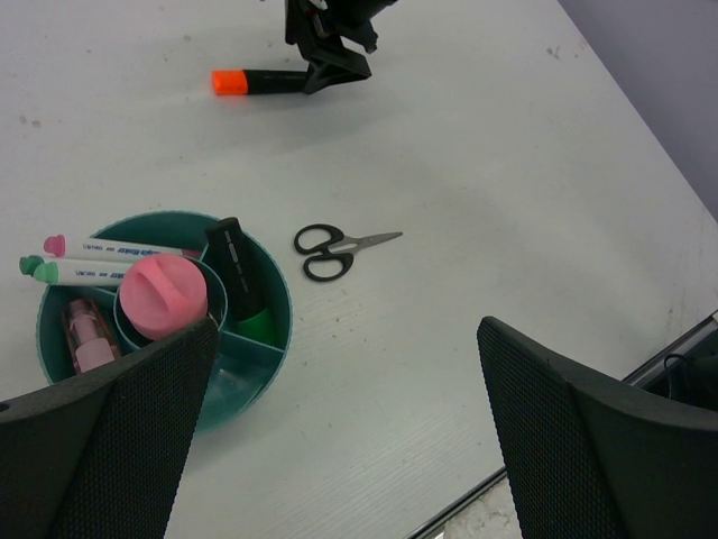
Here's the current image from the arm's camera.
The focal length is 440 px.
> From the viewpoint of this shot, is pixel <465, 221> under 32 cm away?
Nope
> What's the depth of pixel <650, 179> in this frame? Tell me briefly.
It's 63.9 cm away.
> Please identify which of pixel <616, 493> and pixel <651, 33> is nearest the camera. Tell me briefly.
Pixel <616, 493> is closer to the camera.
